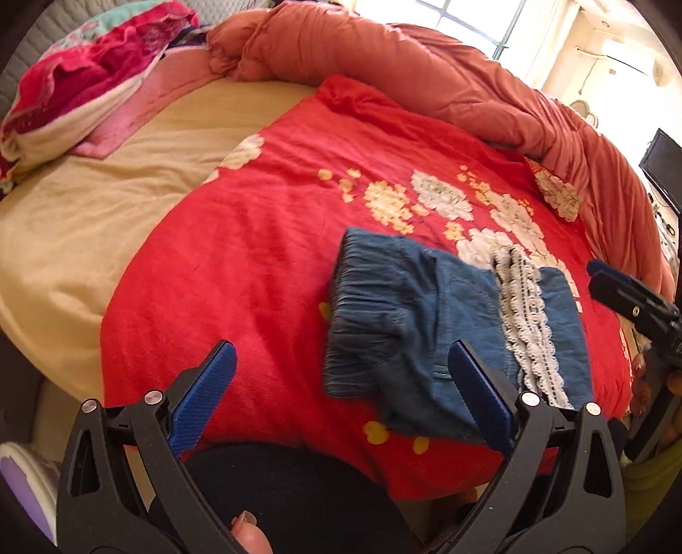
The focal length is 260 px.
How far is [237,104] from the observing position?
1.423 feet

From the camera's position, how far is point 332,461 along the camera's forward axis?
13.3cm

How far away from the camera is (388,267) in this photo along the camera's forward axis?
0.512ft

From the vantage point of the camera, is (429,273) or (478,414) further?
(429,273)

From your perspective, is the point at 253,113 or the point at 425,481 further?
the point at 253,113

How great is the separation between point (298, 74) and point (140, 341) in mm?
685

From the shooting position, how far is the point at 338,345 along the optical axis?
14.7 cm

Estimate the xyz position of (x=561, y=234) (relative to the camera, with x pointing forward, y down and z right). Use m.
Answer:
(0.448, -0.088, 0.518)

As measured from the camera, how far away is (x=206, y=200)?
8.58 inches

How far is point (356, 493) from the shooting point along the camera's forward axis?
0.395ft

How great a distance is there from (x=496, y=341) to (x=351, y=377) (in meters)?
0.14

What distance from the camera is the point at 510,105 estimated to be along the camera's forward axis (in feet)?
1.58

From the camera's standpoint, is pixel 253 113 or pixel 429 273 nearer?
pixel 429 273

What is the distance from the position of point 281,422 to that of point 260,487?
0.04 metres

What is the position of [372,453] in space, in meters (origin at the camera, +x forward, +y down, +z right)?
(0.141, 0.119, 0.021)

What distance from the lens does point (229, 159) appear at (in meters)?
0.27

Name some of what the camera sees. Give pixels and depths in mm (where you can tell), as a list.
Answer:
- dark screen (665, 166)
- red floral blanket (255, 255): 198 mm
- beige sheet (85, 204)
- elastic waistband (358, 307): 140 mm
- white lace band (529, 323)

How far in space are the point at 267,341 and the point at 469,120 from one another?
2.107 feet
